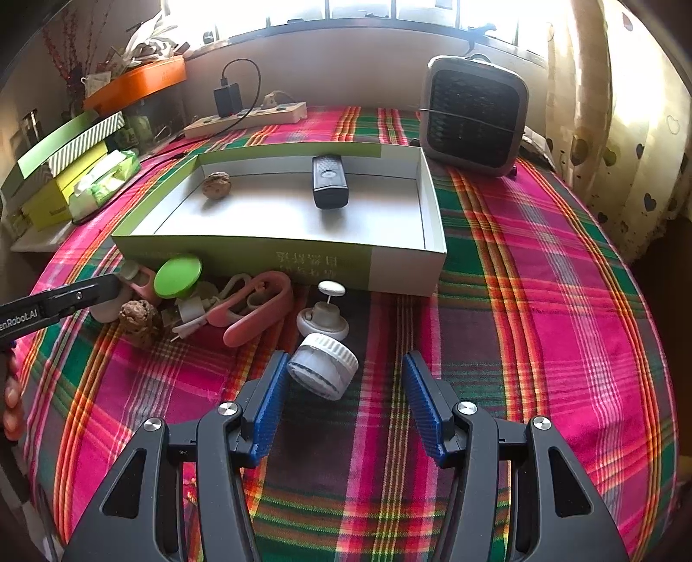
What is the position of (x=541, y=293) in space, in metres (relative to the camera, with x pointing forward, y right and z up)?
(0.150, 0.139, -0.003)

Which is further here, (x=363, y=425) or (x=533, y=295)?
(x=533, y=295)

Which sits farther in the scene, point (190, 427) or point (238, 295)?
point (238, 295)

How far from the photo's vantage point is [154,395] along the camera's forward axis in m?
0.112

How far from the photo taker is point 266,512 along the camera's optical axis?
0.265ft

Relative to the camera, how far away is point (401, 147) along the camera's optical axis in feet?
0.700

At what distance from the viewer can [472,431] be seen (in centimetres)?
6.4

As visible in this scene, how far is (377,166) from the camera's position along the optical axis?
23.1 cm

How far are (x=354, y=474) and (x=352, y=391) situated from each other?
40 mm

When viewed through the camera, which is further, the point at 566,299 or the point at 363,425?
the point at 566,299

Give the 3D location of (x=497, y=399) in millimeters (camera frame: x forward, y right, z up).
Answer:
(110, 78, -55)

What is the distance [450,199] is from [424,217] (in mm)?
59

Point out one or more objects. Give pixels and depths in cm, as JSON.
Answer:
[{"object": "small grey heater", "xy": [473, 115], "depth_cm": 20.6}, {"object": "white ribbed cap", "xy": [323, 367], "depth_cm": 10.3}, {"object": "black remote", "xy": [329, 180], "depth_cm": 19.4}, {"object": "shallow green box", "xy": [277, 250], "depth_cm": 13.6}, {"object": "walnut", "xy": [217, 185], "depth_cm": 21.5}]

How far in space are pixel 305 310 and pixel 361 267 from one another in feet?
0.118

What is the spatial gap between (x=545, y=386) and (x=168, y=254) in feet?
0.816

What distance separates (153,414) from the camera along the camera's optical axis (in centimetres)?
10.5

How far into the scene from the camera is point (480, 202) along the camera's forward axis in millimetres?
218

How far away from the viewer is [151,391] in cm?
11.4
